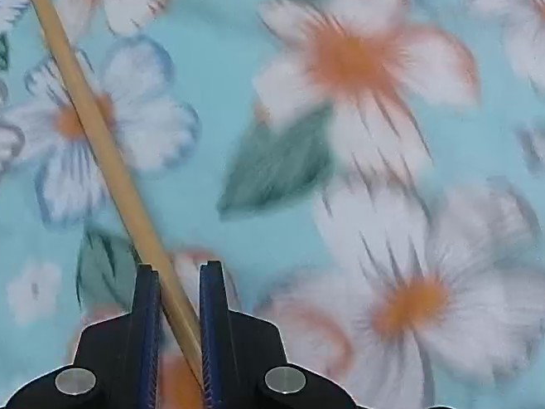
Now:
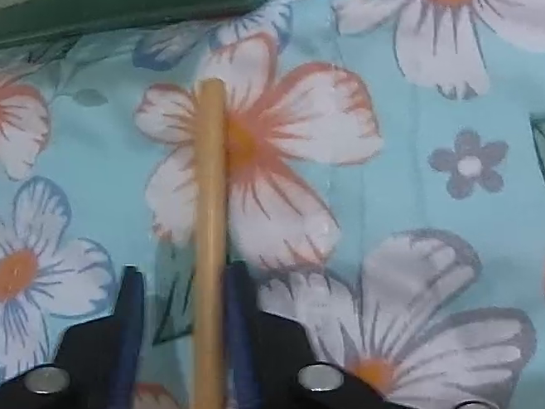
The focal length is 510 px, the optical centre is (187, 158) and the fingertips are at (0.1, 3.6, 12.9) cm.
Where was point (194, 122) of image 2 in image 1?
[320, 33]
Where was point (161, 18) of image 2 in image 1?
out of view
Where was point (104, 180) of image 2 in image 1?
[215, 57]
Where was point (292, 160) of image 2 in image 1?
[403, 92]
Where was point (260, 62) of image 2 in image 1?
[390, 9]
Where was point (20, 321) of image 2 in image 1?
[85, 162]
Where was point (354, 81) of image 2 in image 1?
[465, 53]
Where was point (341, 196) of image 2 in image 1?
[436, 135]
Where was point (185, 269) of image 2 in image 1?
[275, 151]
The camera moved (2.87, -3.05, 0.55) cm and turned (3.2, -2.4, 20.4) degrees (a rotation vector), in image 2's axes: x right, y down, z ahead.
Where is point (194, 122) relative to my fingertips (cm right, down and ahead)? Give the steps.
In image 1: (320, 33)
Lens distortion: small
Without the rotation = (320, 33) rotated by (-3.2, 2.4, -20.4) degrees = (294, 19)
Disparity in y = 19 - 122 = -103 px
Pixels from centre = 19 - 158 = -139 px
Depth = (focal length · move down - pixels from centre · move ahead) / disparity = (510 · (-3.05) - (-139) · 0.55) / (-103) = (-1555.5 - (-76.45)) / (-103) = -1479.05 / (-103) = 14.4 cm
Right of the camera = (x - centre x) · depth / focal length = (194 - 187) · 14.4 / 510 = 0.2 cm
Down from the camera = (y - centre y) · depth / focal length = (122 - 158) · 14.4 / 510 = -1.0 cm
Offset = (right, down, depth) - fingertips = (0.2, -1.0, 14.4) - (0.1, 3.6, 12.9) = (0.1, -4.6, 1.5) cm
Between the fingers? no
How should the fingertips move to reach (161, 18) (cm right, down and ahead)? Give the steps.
In image 1: out of view, so can't triangulate
Depth ≈ 16.1 cm
Right of the camera = (x - centre x) · depth / focal length = (161 - 187) · 16.1 / 510 = -0.8 cm
Down from the camera = (y - centre y) · depth / focal length = (18 - 158) · 16.1 / 510 = -4.4 cm
Offset = (right, down, depth) - fingertips = (-0.8, -4.4, 16.1) - (0.1, 3.6, 12.9) = (-0.9, -8.0, 3.2) cm
Between the fingers? no
